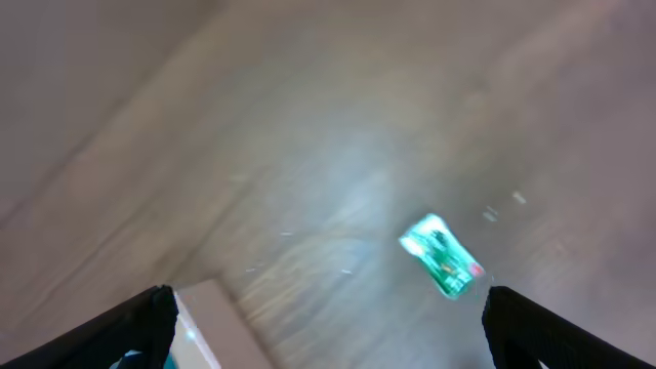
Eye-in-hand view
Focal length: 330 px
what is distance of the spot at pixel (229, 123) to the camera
about 51 cm

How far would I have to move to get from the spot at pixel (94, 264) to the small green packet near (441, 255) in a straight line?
about 53 cm

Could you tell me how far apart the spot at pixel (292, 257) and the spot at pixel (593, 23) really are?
about 49 cm

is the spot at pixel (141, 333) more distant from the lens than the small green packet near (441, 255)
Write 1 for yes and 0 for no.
0

